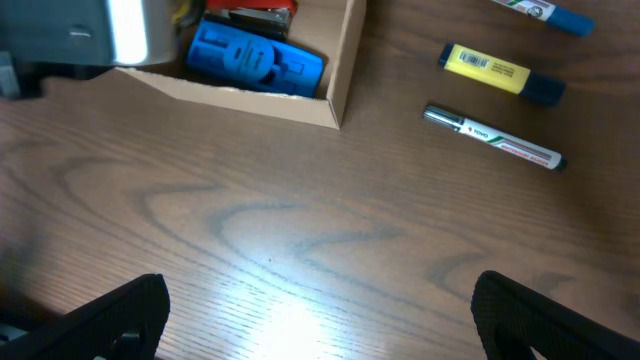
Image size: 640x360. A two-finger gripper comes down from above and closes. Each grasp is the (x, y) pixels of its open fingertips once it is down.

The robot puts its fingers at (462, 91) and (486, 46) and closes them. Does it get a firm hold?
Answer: Yes

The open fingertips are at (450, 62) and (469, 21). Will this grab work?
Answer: No

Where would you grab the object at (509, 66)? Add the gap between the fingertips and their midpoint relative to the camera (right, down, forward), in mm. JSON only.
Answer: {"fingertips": [[486, 96], [504, 56]], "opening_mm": 44, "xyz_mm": [178, -101, 320]}

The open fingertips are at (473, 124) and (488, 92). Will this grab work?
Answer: No

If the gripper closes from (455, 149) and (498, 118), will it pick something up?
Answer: Yes

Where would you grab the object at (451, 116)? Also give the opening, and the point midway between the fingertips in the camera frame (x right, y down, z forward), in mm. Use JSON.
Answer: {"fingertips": [[483, 155], [497, 122]], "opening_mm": 36, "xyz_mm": [171, -39, 318]}

